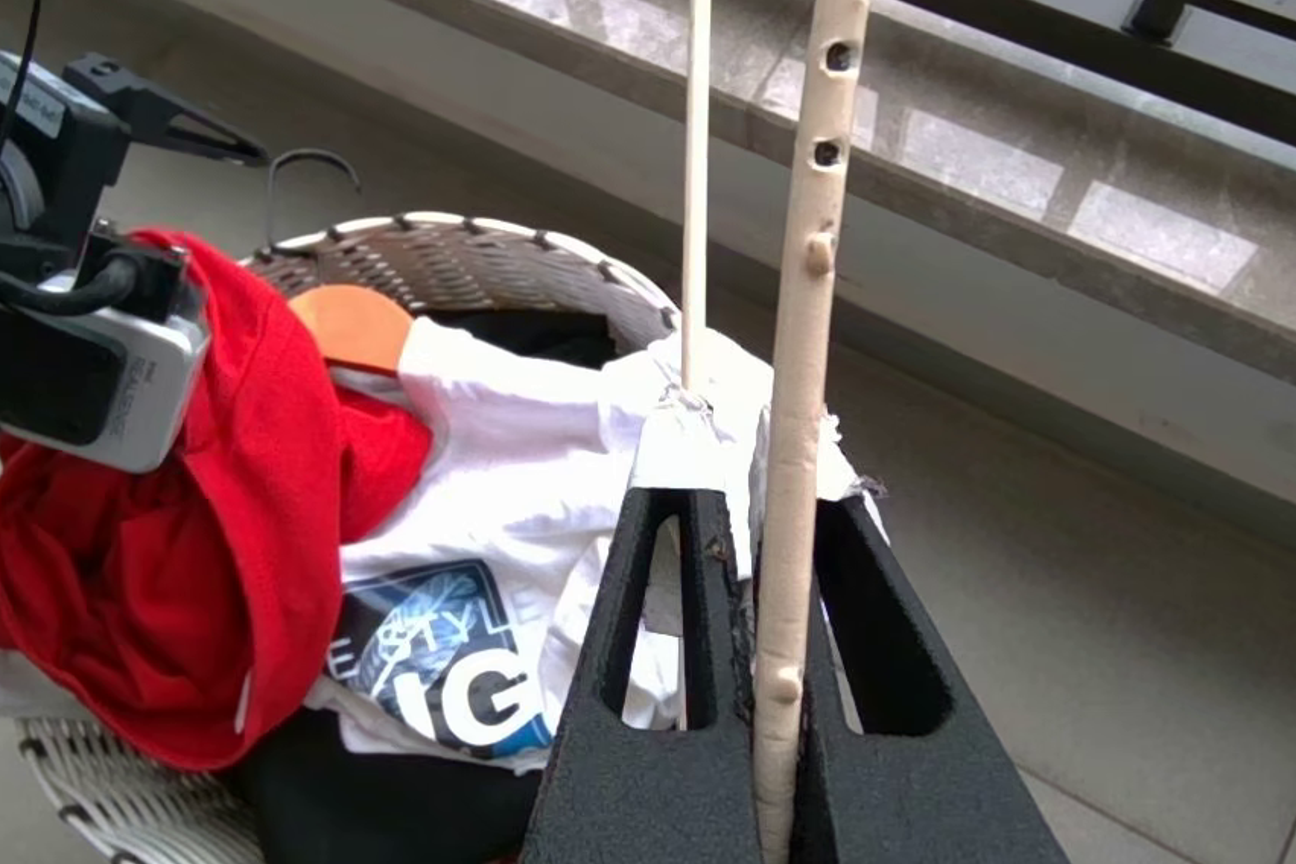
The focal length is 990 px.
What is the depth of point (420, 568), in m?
0.451
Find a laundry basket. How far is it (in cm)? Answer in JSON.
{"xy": [446, 262], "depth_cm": 52.4}
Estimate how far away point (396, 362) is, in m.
0.475
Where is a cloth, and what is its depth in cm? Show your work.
Position in the image: (149, 578)
Opposite edges: (69, 692), (306, 334)
Size in the image = √((306 − 69)² + (692 − 334)²) = 429 px
Actual size ≈ 17.8 cm
Depth = focal length × actual size / size in the image = 990 × 17.8 / 429 = 41.1 cm
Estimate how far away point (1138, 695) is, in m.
0.709
